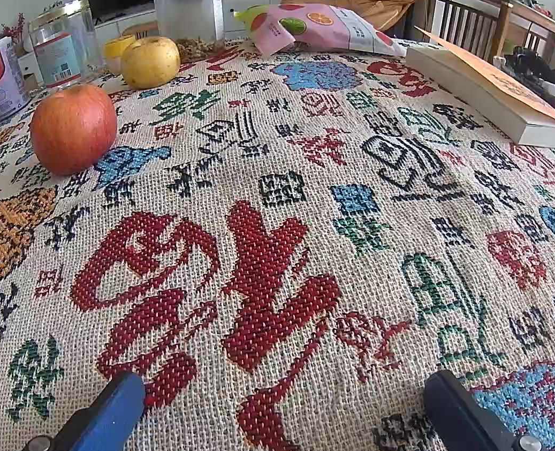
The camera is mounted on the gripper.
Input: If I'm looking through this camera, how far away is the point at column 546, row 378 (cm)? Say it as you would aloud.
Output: nine centimetres
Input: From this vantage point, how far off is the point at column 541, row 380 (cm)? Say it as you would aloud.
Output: nine centimetres
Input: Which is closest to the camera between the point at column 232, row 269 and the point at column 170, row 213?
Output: the point at column 232, row 269
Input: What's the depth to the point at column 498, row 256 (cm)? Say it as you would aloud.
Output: fourteen centimetres
